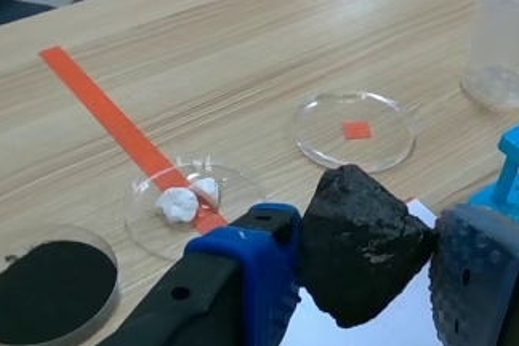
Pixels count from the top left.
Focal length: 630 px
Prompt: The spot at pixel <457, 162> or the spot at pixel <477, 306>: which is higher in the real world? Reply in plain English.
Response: It's the spot at pixel <477, 306>.

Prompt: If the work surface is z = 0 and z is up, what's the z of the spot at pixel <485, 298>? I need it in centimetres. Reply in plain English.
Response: Its height is 20.6 centimetres.

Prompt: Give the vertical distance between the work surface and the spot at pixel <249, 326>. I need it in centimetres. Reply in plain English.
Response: Its height is 20.2 centimetres.

